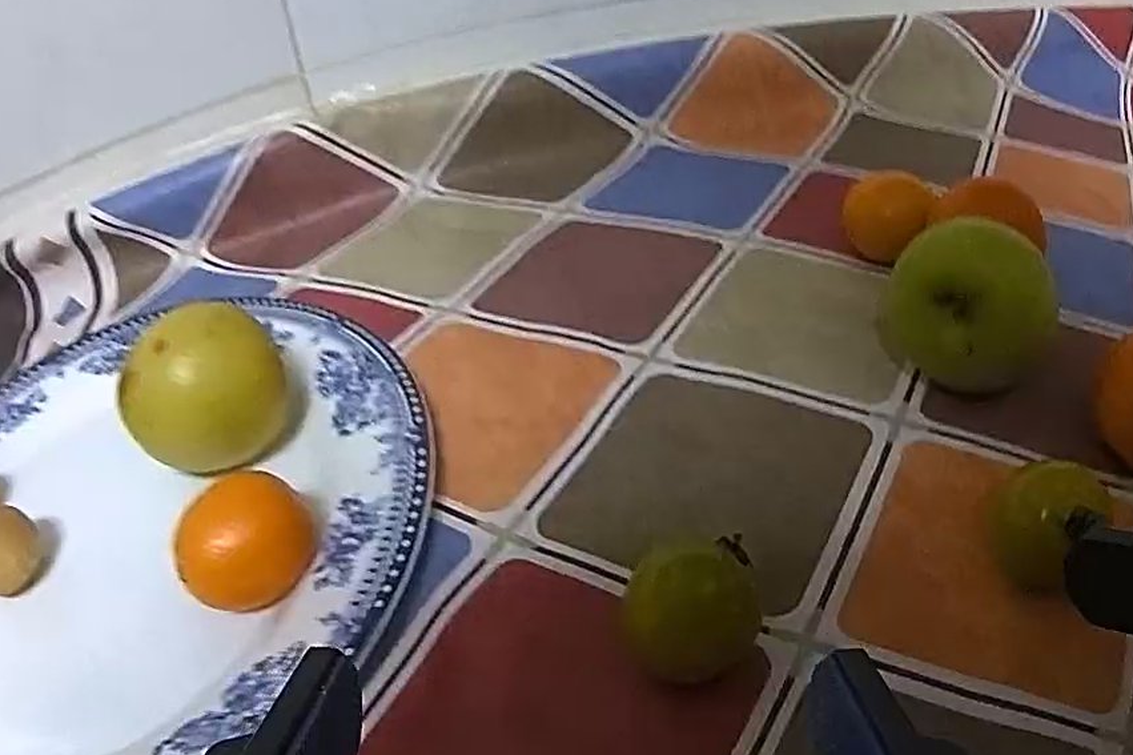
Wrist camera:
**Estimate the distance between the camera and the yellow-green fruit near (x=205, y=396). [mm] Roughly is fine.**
202 millimetres

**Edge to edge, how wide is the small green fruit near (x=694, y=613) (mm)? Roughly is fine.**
28 millimetres

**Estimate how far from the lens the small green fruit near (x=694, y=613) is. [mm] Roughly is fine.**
153 millimetres

